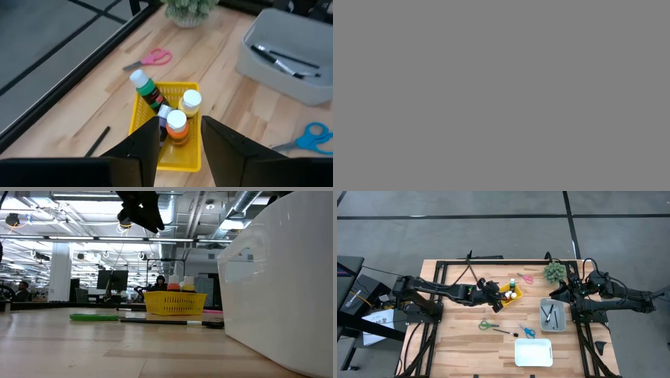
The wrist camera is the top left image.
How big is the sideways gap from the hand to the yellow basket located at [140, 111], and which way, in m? left 0.060 metres
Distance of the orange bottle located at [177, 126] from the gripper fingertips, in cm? about 11.6 centimetres
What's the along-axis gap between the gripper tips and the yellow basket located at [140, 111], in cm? about 18.2 centimetres
